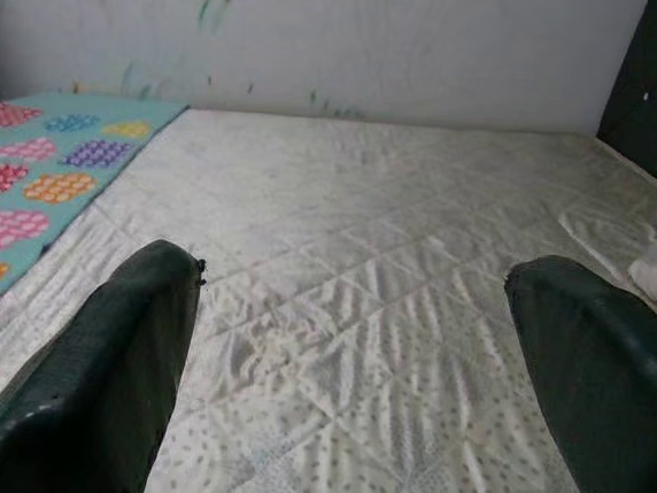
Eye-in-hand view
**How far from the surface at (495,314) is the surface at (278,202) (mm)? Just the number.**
445

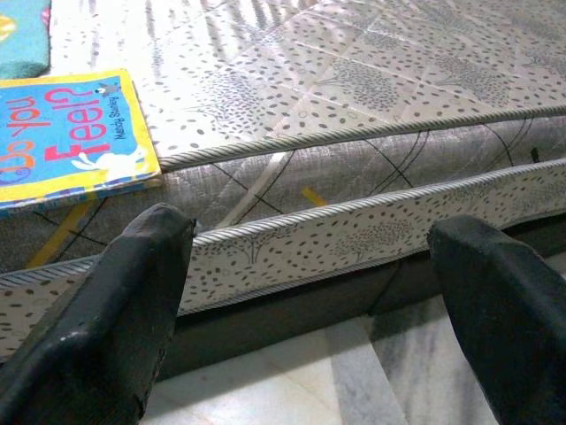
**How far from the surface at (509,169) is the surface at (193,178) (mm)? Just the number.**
360

